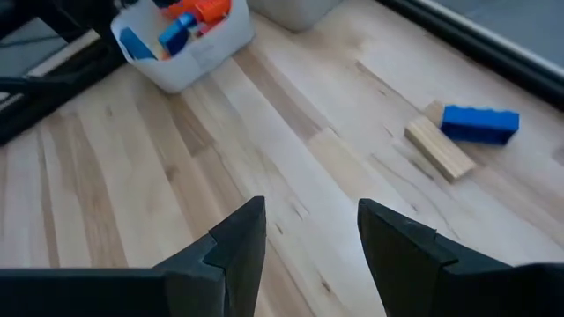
Q1. Depth to pixel (130,219), please. I need it in inches.
A1. 14.8

Q2. pixel (548,71) or pixel (203,45) nearer to camera
A2. pixel (548,71)

Q3. Out of pixel (72,102) and pixel (346,74), which is closer in?
A3. pixel (346,74)

Q4. In this image, which is closer: pixel (504,247) or pixel (110,115)?
A4. pixel (504,247)

Q5. Measure pixel (346,74) to pixel (548,71), straight line. I need it in inches.
A5. 8.4

Q6. Using depth, how far is pixel (110,115) from pixel (72,102), in inches?
A6. 4.6

